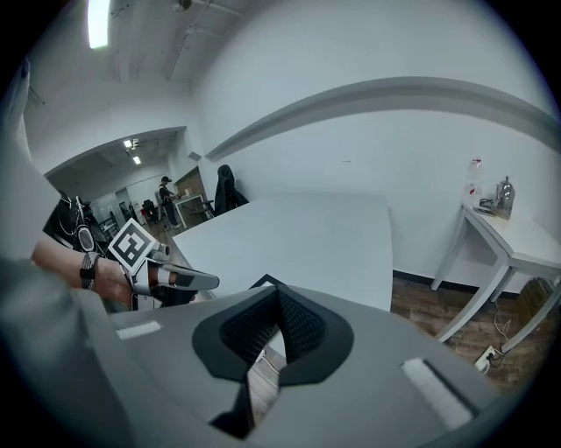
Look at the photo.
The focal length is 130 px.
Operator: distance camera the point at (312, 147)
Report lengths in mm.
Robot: About 999 millimeters from the camera.
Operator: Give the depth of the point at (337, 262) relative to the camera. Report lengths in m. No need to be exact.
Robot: The camera is 0.33 meters from the point at (337, 262).
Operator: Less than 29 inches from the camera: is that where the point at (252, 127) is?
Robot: No
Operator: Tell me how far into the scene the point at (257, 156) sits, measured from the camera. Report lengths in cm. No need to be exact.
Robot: It's 144 centimeters away.
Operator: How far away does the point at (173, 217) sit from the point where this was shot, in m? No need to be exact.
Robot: About 3.33 meters from the camera.
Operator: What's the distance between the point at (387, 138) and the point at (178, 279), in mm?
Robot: About 1168 millimeters, straight-line.
